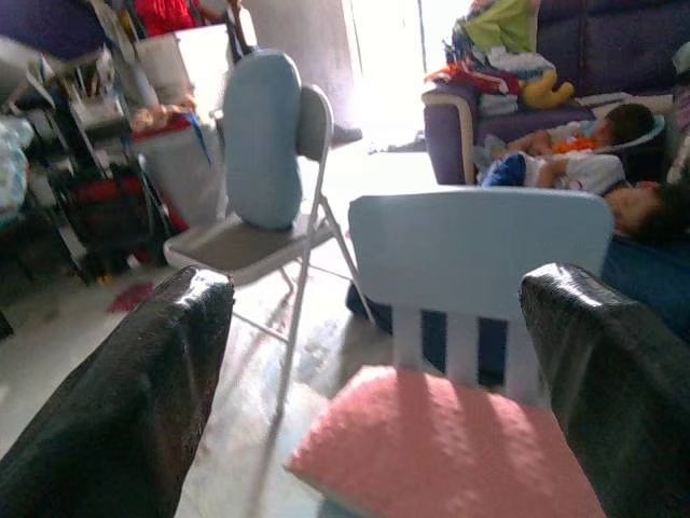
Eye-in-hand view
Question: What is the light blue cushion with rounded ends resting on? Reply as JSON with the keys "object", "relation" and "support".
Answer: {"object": "light blue cushion", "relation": "on", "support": "folding chair"}

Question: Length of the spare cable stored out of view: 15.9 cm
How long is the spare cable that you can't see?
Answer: The spare cable is 15.9 cm long.

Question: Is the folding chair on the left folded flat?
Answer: No, it's open.

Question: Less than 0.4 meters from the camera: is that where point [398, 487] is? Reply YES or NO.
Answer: NO

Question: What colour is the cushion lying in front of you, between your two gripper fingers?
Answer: The cushion is pink.

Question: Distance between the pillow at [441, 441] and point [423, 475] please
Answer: 0.050 meters

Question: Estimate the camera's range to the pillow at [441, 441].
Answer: 0.568 meters

